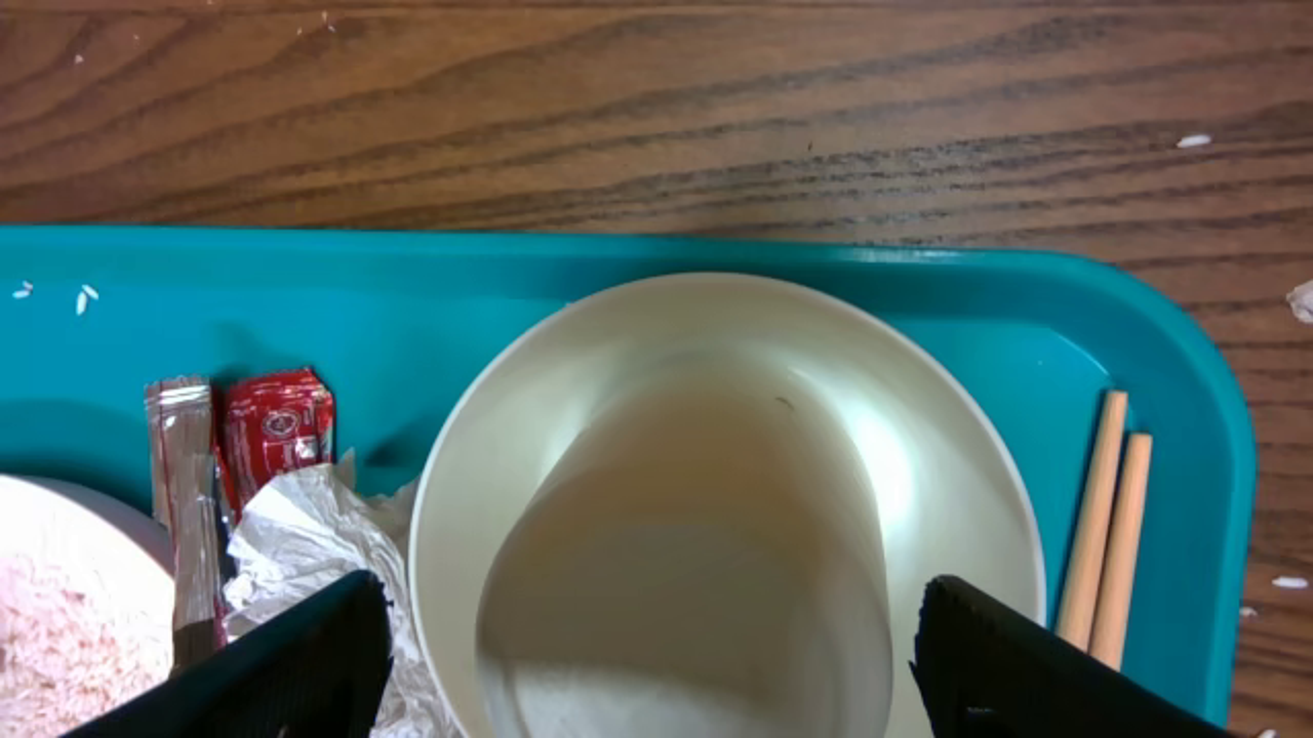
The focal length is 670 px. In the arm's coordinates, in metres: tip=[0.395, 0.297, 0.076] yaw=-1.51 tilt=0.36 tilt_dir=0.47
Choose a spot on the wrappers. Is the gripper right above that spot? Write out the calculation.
Wrappers: at (308, 544)
Going straight down, the gripper lands at: (649, 610)
Gap right in the image ≈ -0.076 m
Gap up in the image ≈ -0.005 m, ignoring height (the point only appears above the landing spot because of the viewpoint)
Image right, in the arm's axes = (cos(yaw), sin(yaw)) = (cos(-1.51), sin(-1.51)) = (0.061, -0.998)
Image up, in the arm's axes = (-sin(yaw), cos(yaw)) = (0.998, 0.061)
Move = gap right × image right + gap up × image up = -0.076 × (0.061, -0.998) + (-0.005) × (0.998, 0.061) = (-0.010, 0.076) m
Goal = tip + move = (0.395, 0.297) + (-0.010, 0.076) = (0.385, 0.373) m
Length of the move = √((-0.010)² + 0.076²) = 0.077 m
Lined up (within 0.02 m)? 0.077 ≥ 0.02, so no
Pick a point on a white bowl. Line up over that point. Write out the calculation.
White bowl: at (717, 511)
Going straight down, the gripper lands at: (649, 610)
Gap right in the image ≈ 0.009 m
Gap up in the image ≈ 0.018 m
Image right, in the arm's axes = (cos(yaw), sin(yaw)) = (cos(-1.51), sin(-1.51)) = (0.061, -0.998)
Image up, in the arm's axes = (-sin(yaw), cos(yaw)) = (0.998, 0.061)
Move = gap right × image right + gap up × image up = 0.009 × (0.061, -0.998) + 0.018 × (0.998, 0.061) = (0.019, -0.008) m
Goal = tip + move = (0.395, 0.297) + (0.019, -0.008) = (0.414, 0.289) m
Length of the move = √(0.019² + (-0.008)²) = 0.021 m
Already lined up (within 0.02 m)? 0.021 ≥ 0.02, so no
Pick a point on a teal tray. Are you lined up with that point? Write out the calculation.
Teal tray: at (411, 288)
Going straight down, the gripper lands at: (649, 610)
Gap right in the image ≈ -0.078 m
Gap up in the image ≈ 0.048 m
Image right, in the arm's axes = (cos(yaw), sin(yaw)) = (cos(-1.51), sin(-1.51)) = (0.061, -0.998)
Image up, in the arm's axes = (-sin(yaw), cos(yaw)) = (0.998, 0.061)
Move = gap right × image right + gap up × image up = -0.078 × (0.061, -0.998) + 0.048 × (0.998, 0.061) = (0.043, 0.081) m
Goal = tip + move = (0.395, 0.297) + (0.043, 0.081) = (0.438, 0.378) m
Length of the move = √(0.043² + 0.081²) = 0.092 m
Lined up (within 0.02 m)? 0.092 ≥ 0.02, so no
